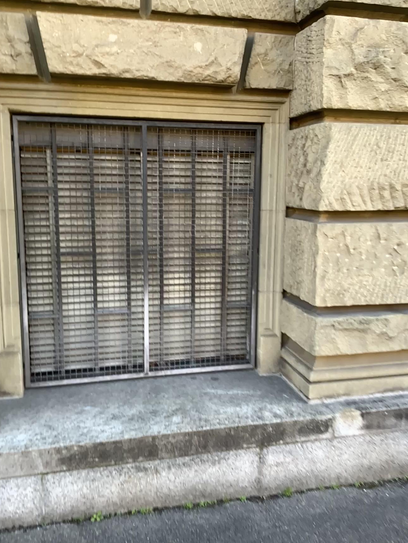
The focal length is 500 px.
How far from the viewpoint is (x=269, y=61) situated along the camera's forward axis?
2.77 metres

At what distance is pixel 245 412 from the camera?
104 inches

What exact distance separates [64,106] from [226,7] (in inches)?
40.5

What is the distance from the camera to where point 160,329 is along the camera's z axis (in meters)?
3.18

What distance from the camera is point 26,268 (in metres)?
2.87

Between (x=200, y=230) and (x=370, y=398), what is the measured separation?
4.57 ft

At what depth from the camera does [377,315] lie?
276 cm

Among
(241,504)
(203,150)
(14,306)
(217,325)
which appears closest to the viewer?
(241,504)

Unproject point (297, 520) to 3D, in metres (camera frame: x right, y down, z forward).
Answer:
(0.45, 1.20, 2.45)

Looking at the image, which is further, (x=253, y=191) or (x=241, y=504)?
(x=253, y=191)

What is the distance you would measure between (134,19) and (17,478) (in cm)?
231

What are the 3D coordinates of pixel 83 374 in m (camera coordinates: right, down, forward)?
(-0.74, 0.63, 3.10)

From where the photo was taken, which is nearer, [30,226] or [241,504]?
[241,504]

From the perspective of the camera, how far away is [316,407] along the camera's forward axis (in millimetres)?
2720

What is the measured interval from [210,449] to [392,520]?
3.09 feet

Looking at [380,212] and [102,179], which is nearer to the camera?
[380,212]

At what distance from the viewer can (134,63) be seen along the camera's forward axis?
2541mm

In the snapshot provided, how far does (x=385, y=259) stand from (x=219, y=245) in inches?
39.2

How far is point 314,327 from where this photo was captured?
2.69 m

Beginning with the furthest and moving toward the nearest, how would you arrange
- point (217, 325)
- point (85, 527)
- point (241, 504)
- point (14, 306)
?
point (217, 325) > point (14, 306) > point (241, 504) > point (85, 527)

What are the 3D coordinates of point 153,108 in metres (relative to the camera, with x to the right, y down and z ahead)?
(-0.28, -0.90, 2.75)

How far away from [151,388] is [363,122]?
6.12 ft

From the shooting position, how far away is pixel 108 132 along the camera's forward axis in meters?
2.84
